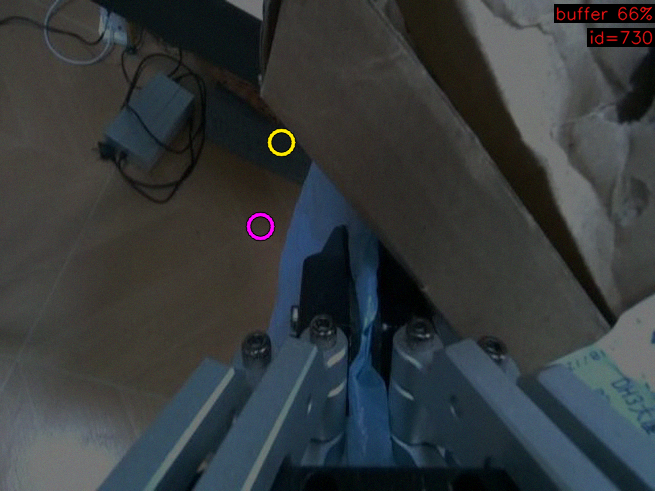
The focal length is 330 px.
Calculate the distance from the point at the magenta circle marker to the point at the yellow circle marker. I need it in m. 0.205 m
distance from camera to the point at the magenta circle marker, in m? 1.006 m
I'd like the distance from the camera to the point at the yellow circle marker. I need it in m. 1.023 m
